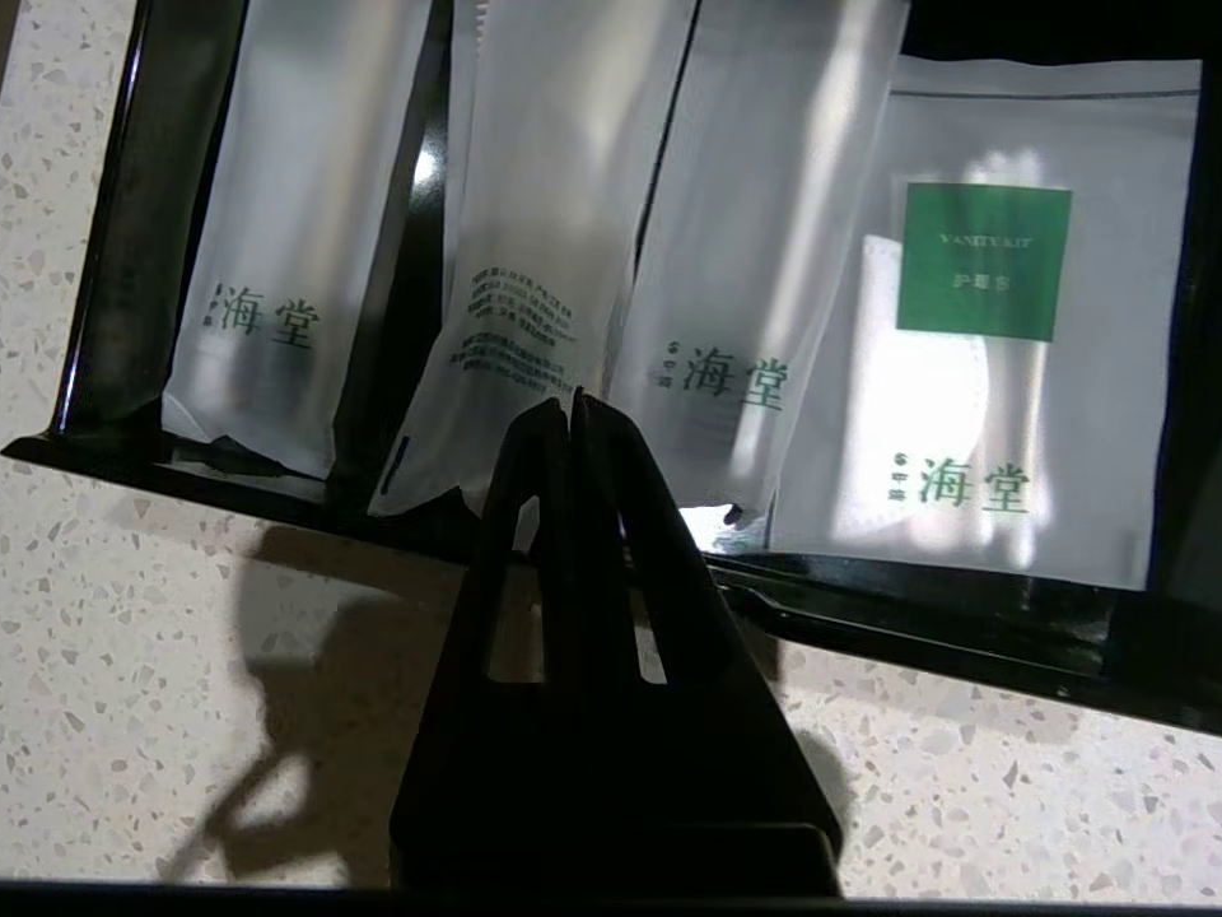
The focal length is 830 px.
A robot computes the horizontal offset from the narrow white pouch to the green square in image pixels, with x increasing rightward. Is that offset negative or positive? positive
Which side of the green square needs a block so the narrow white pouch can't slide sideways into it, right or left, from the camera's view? left
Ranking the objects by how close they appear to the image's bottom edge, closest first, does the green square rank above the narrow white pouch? yes
